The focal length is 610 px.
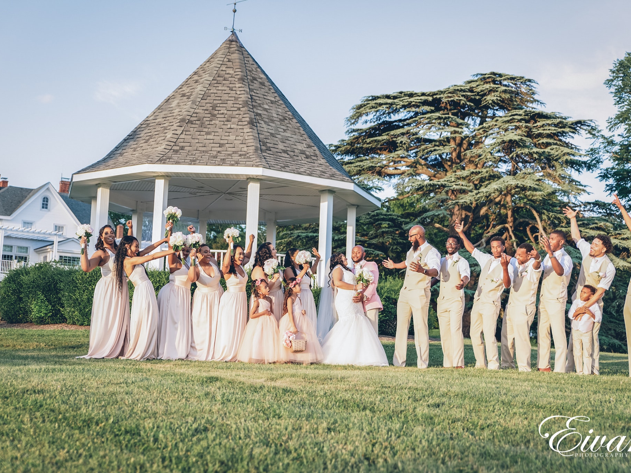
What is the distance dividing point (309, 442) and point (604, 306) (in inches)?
1030

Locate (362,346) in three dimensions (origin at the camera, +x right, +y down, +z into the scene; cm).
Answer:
(76, 177, 970)

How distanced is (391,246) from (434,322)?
18.8 feet

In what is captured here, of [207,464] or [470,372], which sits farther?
[470,372]

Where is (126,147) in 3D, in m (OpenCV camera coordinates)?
(-5.39, -2.53, 17.32)

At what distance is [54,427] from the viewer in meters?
4.32

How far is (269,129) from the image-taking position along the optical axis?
17.5 m

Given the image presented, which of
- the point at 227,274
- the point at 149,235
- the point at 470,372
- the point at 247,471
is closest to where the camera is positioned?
the point at 247,471

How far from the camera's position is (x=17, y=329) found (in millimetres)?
15168

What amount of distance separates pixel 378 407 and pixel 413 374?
275 cm

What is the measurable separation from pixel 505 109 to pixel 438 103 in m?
3.15

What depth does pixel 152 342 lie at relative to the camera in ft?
31.4

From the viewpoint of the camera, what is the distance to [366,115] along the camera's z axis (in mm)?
29439

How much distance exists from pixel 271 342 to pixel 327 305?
9.49 ft

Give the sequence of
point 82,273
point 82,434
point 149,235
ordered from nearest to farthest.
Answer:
point 82,434
point 82,273
point 149,235

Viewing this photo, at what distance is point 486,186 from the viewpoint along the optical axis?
25393mm

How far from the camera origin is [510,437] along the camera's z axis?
432 centimetres

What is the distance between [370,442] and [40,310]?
49.0 feet

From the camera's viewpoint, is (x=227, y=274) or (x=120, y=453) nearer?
(x=120, y=453)

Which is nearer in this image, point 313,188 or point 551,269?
point 551,269

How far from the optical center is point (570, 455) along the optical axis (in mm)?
3982

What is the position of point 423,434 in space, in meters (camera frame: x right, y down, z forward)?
(0.78, 1.42, 4.33)

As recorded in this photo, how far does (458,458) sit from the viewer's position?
3.81 m
